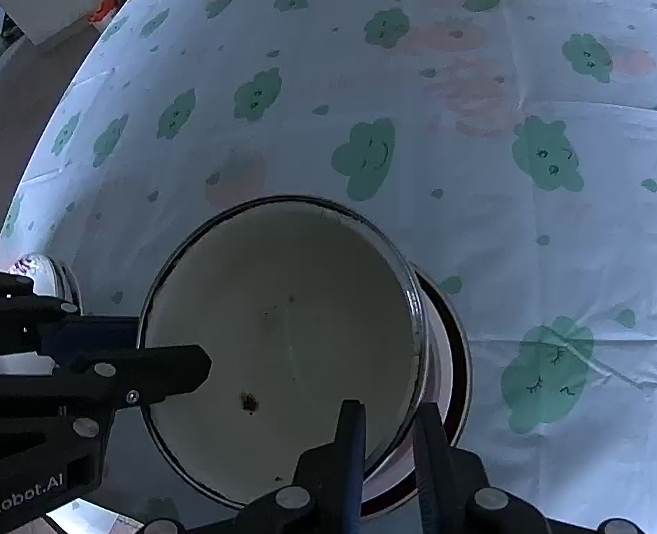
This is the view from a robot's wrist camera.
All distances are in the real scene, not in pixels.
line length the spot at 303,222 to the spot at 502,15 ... 323 mm
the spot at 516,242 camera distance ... 240 mm
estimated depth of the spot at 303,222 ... 154 mm
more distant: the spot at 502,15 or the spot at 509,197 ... The spot at 502,15
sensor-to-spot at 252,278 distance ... 179 mm
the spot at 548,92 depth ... 277 mm
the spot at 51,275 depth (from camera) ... 287 mm
